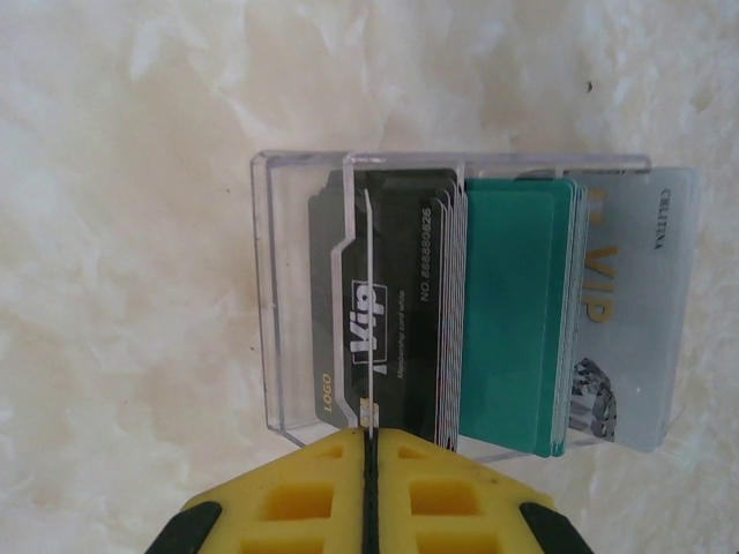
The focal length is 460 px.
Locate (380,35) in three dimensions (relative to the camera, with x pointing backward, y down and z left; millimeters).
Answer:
(-166, -91, -4)

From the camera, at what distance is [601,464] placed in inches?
10.75

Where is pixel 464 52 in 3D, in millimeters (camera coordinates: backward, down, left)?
(-181, -92, -38)

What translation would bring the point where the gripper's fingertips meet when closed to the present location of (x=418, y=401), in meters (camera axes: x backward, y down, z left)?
(-0.049, 0.002, -0.015)

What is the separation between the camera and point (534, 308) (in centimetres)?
14.0

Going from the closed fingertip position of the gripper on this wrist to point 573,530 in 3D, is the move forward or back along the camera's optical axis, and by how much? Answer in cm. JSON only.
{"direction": "back", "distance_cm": 3.6}

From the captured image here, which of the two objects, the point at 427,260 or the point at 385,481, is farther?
the point at 427,260

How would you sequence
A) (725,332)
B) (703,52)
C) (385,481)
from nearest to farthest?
(385,481), (703,52), (725,332)

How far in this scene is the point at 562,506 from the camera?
0.27m

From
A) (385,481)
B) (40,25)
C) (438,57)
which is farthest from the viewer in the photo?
(438,57)

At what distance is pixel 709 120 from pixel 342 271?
24.3cm

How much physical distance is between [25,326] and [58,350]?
0.038 ft

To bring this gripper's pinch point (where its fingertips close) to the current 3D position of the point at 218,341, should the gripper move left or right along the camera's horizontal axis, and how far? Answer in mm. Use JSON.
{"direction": "left", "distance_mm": 55}

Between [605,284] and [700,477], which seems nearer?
[605,284]

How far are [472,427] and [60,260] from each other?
0.477ft

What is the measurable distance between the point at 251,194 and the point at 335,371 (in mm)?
69

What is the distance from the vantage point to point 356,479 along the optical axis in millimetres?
70

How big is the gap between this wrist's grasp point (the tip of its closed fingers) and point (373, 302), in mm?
57

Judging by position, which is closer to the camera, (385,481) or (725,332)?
(385,481)

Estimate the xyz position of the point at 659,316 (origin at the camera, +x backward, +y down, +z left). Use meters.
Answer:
(-0.142, 0.011, -0.092)

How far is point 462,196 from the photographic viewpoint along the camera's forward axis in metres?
0.13

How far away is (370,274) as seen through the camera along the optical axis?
0.14 metres

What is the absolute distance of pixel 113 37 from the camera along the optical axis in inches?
5.24

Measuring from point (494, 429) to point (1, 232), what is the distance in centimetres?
16.5

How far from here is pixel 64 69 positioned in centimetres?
13.0

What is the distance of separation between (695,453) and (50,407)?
1.255ft

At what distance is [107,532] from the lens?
160 millimetres
